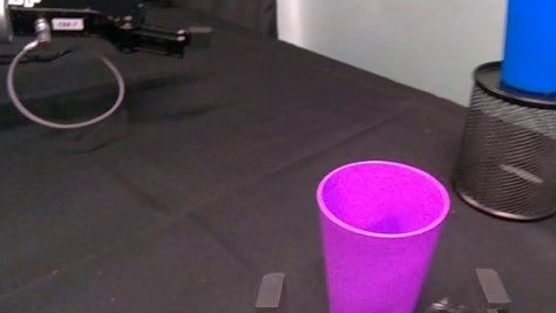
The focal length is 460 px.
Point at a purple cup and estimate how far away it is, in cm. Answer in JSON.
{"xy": [382, 210], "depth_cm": 26.3}
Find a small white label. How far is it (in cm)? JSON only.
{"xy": [61, 24], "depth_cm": 37.0}
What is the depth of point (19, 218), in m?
0.315
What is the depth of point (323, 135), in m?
0.458
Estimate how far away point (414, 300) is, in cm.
23.7
